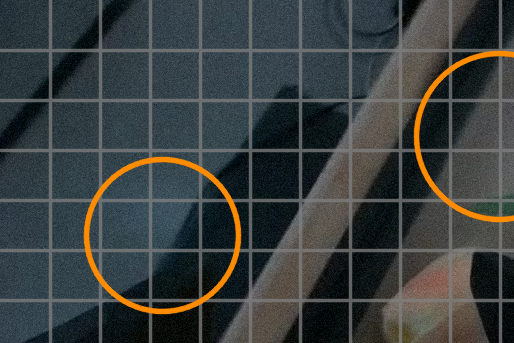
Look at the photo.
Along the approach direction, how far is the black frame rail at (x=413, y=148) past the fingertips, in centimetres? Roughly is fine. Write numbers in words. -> Seven centimetres
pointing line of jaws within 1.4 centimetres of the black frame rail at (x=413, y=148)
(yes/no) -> No
